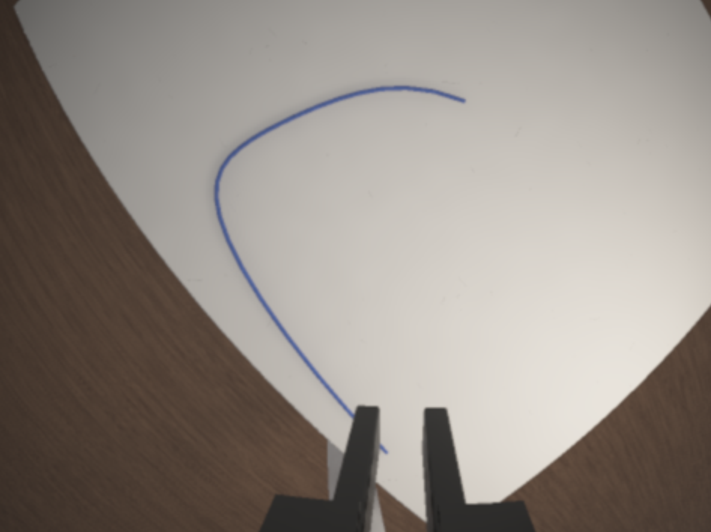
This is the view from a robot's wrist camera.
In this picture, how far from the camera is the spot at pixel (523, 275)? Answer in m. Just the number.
0.440
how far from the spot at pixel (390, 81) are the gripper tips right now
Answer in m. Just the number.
0.358
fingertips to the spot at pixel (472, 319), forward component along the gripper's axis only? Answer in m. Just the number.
0.317
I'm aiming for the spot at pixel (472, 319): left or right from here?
right
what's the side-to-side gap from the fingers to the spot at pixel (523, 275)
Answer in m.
0.137 right
